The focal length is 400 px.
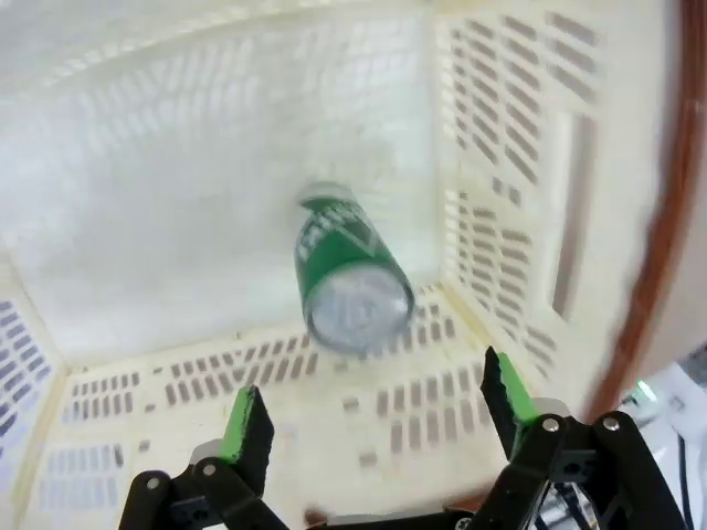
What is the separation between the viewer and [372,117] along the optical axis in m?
0.26

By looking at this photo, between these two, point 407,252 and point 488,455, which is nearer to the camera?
point 488,455

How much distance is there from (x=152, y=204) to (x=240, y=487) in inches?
8.97

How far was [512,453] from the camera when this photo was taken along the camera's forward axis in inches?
4.32

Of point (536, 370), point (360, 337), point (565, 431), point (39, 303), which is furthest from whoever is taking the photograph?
point (39, 303)

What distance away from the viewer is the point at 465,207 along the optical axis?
0.865 ft

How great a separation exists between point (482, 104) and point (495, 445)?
0.634 feet

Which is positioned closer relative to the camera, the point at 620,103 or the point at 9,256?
the point at 620,103

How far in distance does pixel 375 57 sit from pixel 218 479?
0.821 feet

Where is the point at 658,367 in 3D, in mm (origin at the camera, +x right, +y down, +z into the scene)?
(547, 172, 560)

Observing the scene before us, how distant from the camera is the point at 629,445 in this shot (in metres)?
0.08

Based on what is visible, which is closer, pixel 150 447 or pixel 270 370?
pixel 150 447

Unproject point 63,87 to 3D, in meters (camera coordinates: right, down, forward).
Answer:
(-0.197, -0.124, 0.199)

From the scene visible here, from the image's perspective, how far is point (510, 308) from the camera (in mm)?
233

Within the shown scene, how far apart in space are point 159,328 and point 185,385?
0.194ft

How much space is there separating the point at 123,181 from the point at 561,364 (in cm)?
29.8

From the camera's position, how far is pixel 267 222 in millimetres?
284

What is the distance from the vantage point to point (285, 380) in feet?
0.90

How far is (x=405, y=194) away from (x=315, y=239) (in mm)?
117

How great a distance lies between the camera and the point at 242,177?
264mm

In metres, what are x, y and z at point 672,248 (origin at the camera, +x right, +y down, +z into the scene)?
(0.110, -0.008, 0.108)

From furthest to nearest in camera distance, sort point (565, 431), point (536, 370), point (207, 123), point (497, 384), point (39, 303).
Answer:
1. point (39, 303)
2. point (207, 123)
3. point (536, 370)
4. point (497, 384)
5. point (565, 431)

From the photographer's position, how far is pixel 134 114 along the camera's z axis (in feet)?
0.73
